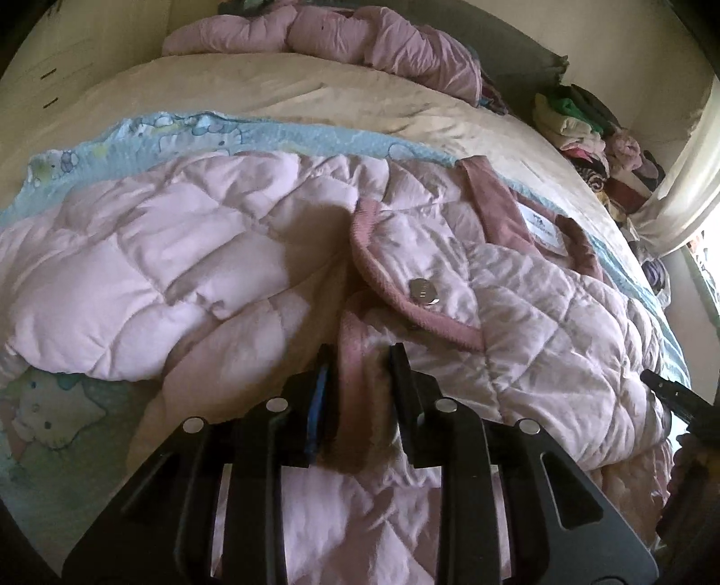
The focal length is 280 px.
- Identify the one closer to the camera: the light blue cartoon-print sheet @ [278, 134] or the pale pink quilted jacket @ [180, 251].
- That would be the pale pink quilted jacket.
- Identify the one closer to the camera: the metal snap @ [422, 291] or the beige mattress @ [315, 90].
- That would be the metal snap.
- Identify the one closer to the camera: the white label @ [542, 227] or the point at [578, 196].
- That would be the white label @ [542, 227].
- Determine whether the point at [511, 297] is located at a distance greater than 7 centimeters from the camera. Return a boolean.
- True
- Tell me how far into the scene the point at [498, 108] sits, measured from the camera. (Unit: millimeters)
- The camera is 956 millimeters from the point at [498, 108].
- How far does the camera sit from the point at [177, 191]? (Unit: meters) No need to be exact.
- Maybe 0.13 meters.
